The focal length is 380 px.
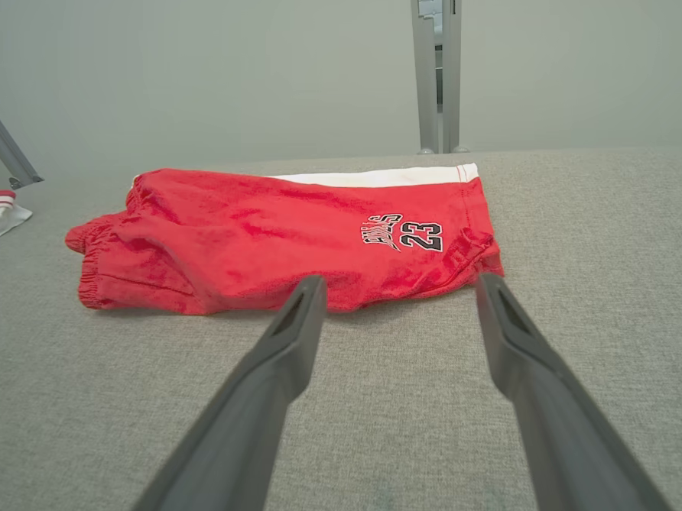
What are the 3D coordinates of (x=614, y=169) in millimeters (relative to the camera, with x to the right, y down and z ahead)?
(272, -86, 343)

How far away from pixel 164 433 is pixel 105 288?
11.2 centimetres

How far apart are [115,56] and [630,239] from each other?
36.38 inches

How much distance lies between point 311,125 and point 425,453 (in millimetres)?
709

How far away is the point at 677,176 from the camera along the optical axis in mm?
315

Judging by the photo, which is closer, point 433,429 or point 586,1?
point 433,429

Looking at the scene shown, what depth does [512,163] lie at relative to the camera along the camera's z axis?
388 millimetres

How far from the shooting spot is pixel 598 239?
0.852ft

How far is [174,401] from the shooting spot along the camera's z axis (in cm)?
22.6

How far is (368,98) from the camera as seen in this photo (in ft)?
2.352

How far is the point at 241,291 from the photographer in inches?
9.50

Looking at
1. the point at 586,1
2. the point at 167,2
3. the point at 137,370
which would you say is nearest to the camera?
the point at 137,370

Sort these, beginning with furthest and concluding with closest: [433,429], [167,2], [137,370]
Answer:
[167,2] → [137,370] → [433,429]

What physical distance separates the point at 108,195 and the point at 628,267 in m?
0.537

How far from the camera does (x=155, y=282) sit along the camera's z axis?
0.889 feet

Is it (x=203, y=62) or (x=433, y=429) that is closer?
(x=433, y=429)

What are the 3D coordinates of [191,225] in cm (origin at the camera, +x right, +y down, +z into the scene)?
(-11.1, -2.2, 29.8)

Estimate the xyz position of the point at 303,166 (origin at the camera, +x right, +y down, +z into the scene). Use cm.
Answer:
(-4.3, -10.7, 46.2)

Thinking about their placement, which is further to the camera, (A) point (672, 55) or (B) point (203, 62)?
(B) point (203, 62)

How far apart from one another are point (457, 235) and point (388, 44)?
20.46 inches

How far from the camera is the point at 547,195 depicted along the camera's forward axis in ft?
1.035

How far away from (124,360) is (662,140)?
87.0cm

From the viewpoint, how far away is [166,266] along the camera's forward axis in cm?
27.1
